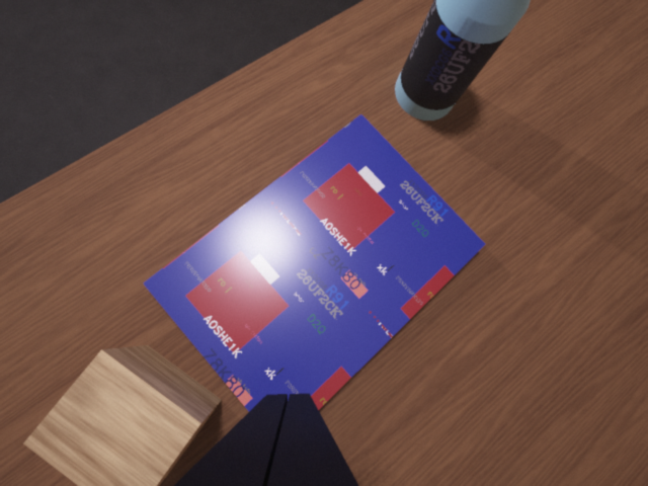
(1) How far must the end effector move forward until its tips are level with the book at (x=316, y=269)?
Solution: 12.7 cm
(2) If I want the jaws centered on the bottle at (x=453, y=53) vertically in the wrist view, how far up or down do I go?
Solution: 17.0 cm up
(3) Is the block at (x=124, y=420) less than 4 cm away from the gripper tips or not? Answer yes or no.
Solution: No
